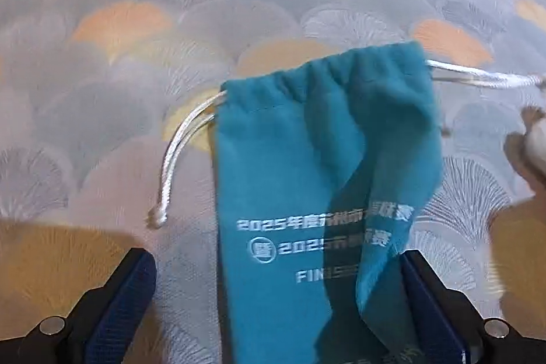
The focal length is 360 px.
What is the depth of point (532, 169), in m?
0.152
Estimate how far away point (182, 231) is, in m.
0.124
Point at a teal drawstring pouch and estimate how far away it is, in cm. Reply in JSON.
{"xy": [321, 211], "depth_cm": 12.9}
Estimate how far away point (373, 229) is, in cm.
11.3
